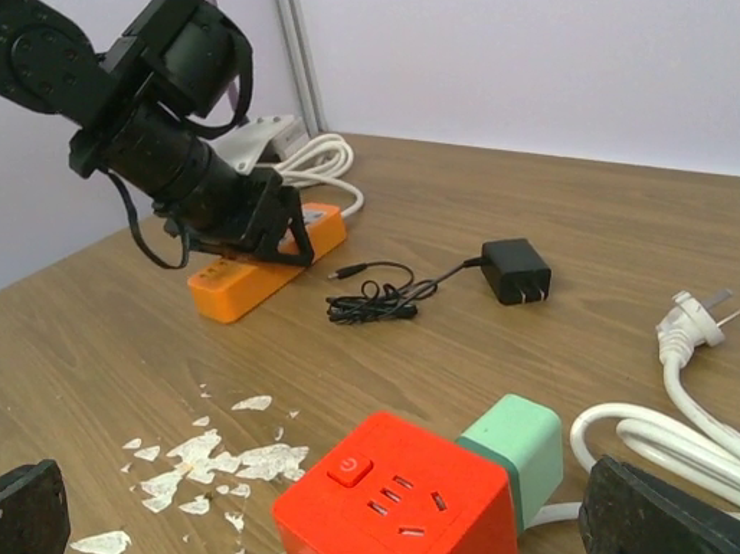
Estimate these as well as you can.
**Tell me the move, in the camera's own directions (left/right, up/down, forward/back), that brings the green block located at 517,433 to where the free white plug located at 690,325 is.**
right by 13.3 centimetres, up by 3.6 centimetres, forward by 10.3 centimetres

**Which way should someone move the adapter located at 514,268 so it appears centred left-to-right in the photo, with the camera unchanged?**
left

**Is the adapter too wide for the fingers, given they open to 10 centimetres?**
no

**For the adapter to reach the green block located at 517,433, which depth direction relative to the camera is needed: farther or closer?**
closer

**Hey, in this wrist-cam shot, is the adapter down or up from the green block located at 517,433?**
up

